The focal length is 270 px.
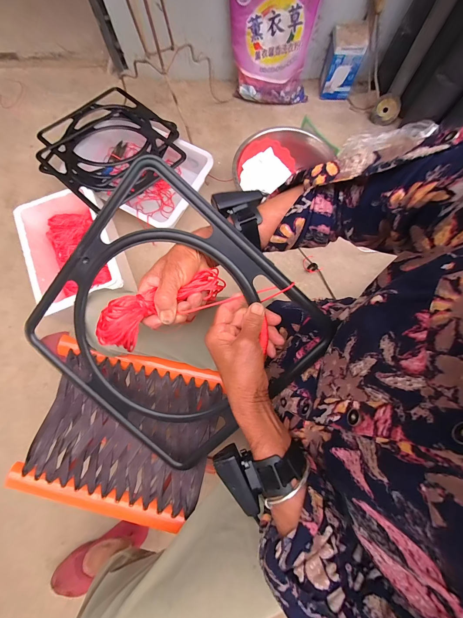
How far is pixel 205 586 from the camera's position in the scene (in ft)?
1.025

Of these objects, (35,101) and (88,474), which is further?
(35,101)

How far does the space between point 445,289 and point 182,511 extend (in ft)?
1.492

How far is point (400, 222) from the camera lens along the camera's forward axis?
25.9 centimetres

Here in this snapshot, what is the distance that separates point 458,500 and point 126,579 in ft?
1.317

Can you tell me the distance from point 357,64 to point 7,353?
1416mm

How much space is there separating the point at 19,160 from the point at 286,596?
1353 mm

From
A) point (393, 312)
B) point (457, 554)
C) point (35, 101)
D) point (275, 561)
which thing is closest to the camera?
point (457, 554)

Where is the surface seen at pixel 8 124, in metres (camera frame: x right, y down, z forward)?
(-0.841, -0.692, 1.024)

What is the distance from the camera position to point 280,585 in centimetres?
23.7

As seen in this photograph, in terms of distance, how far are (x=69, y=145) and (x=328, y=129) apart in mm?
891

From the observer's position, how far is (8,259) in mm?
901

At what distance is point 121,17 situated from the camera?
2.846ft

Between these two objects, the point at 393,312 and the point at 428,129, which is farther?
the point at 428,129

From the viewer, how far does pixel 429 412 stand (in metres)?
0.173

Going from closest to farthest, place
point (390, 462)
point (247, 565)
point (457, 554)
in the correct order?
1. point (457, 554)
2. point (390, 462)
3. point (247, 565)

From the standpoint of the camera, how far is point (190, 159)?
0.910 m

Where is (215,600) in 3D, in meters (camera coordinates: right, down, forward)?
(-0.018, 0.328, 0.306)

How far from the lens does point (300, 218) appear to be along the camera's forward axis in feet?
1.090

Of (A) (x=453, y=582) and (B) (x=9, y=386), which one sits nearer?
(A) (x=453, y=582)

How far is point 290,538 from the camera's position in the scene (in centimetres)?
25.1

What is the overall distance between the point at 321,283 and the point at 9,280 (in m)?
0.995

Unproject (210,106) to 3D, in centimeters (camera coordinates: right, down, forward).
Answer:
(-7.9, -75.8, 102.2)
